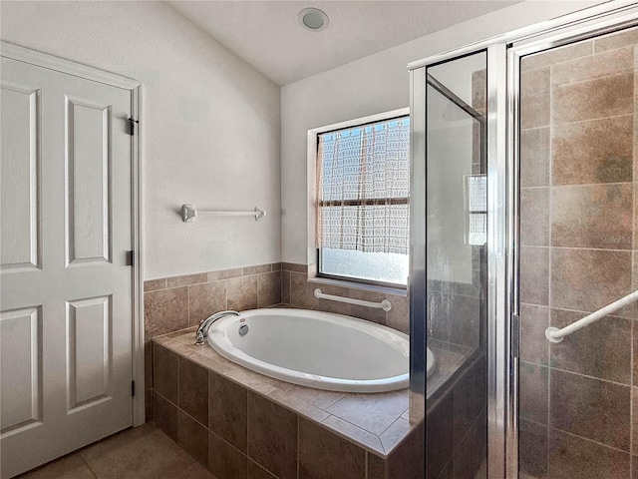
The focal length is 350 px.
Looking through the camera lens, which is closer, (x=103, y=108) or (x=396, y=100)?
(x=103, y=108)

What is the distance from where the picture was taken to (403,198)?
234 cm

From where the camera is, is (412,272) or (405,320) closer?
(412,272)

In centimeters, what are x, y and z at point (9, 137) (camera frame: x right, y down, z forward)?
(-144, -47, 161)

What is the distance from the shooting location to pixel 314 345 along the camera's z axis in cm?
244

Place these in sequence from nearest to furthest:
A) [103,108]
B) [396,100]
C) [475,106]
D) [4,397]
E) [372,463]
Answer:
[372,463], [475,106], [4,397], [103,108], [396,100]

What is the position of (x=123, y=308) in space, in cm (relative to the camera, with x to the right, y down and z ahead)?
(-114, 40, 201)

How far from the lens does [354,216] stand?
2.60 m

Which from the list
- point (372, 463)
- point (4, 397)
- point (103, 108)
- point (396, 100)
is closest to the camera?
point (372, 463)

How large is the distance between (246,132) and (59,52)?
1216 mm

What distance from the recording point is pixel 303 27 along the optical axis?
222 centimetres

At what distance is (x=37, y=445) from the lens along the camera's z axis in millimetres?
1713

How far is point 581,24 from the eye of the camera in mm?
1074

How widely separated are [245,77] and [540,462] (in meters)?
2.95

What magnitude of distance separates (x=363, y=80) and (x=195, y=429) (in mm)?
2386

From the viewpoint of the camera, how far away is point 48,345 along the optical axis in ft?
5.70

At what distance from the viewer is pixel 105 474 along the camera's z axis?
5.53ft

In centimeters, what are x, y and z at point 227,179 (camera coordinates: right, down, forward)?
(-67, -45, 256)

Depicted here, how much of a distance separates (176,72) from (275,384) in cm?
200

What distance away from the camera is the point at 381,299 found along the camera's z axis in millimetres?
2379

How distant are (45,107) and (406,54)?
2.04m

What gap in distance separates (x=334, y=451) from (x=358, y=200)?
1726 mm

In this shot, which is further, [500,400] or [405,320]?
[405,320]
